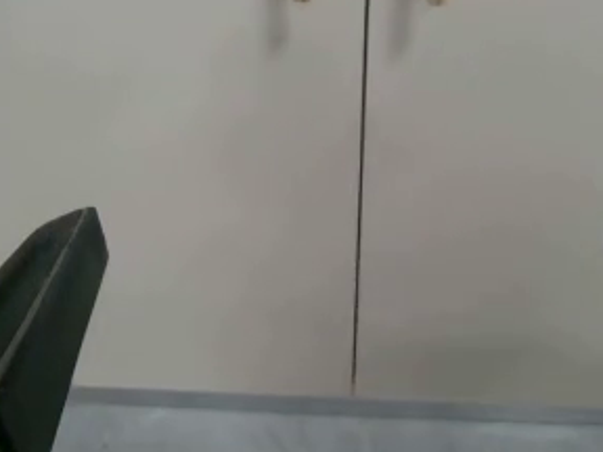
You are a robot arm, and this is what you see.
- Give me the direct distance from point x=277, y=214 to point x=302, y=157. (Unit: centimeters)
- The distance of point x=277, y=214 from point x=302, y=157 is about 5.5 cm.
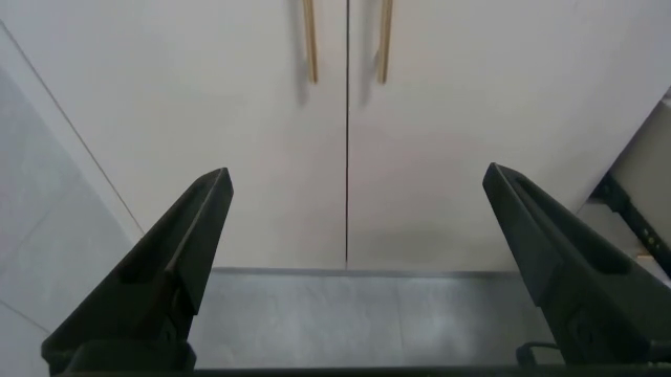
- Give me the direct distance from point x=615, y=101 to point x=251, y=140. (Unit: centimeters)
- The distance of point x=615, y=101 from point x=251, y=140 is about 45.4 cm.
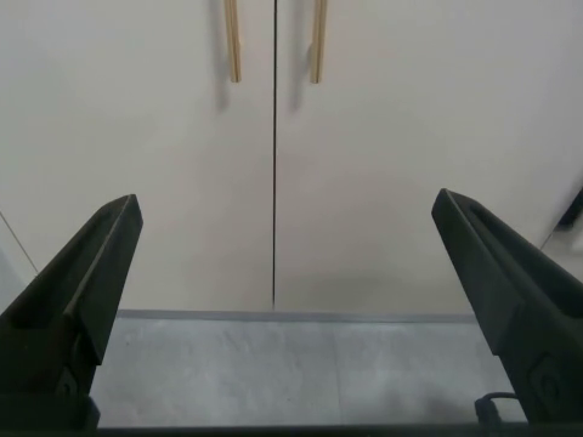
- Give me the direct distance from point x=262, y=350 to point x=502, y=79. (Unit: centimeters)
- The distance of point x=262, y=350 from point x=502, y=79 is about 55.9 cm.
